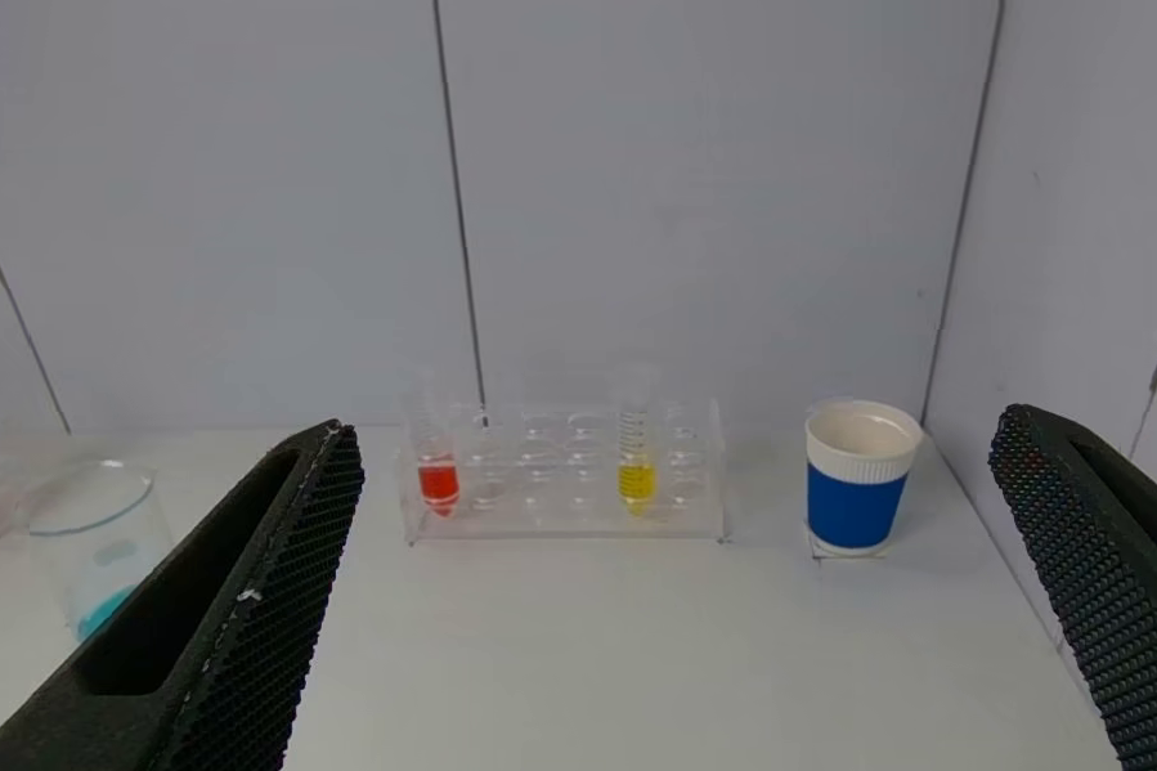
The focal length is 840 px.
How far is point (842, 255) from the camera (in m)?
0.68
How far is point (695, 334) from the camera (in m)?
0.72
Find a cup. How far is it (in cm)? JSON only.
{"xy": [860, 433], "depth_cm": 59.1}
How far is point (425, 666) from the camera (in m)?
0.52
